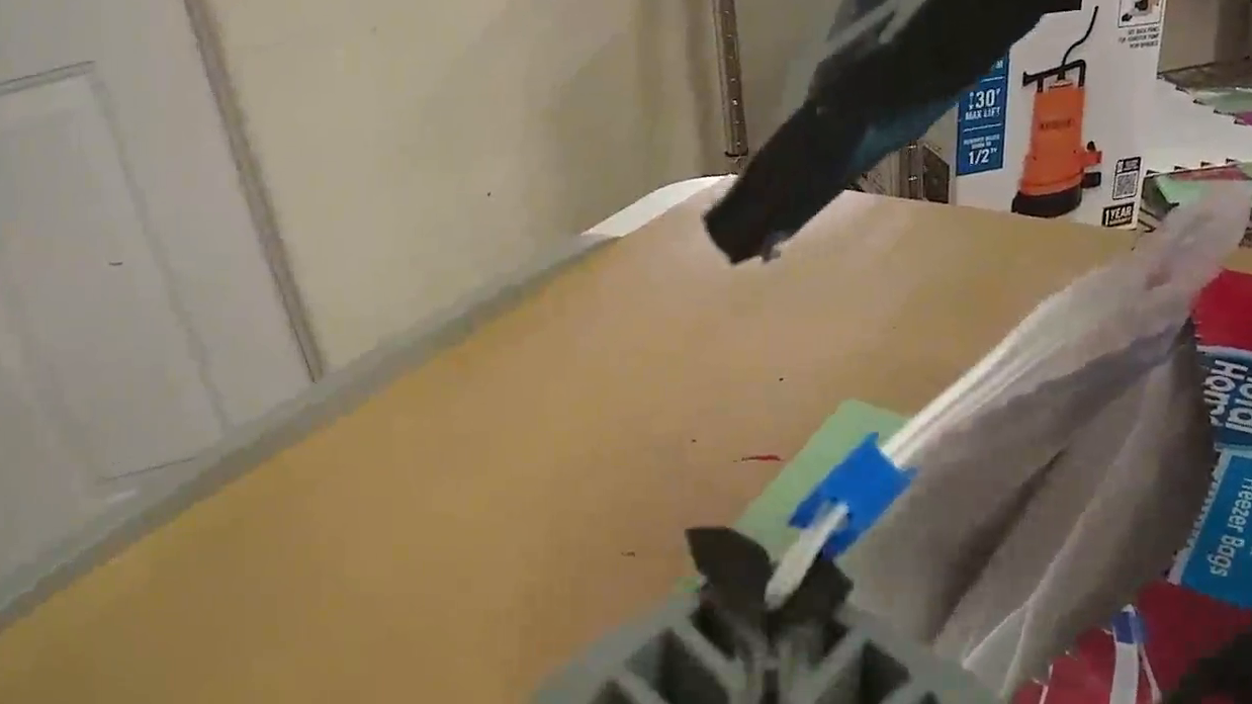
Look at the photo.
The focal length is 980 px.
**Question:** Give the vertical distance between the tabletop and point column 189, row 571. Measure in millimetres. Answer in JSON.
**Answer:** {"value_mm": 0}

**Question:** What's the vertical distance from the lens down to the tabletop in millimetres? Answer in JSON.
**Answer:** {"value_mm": 207}

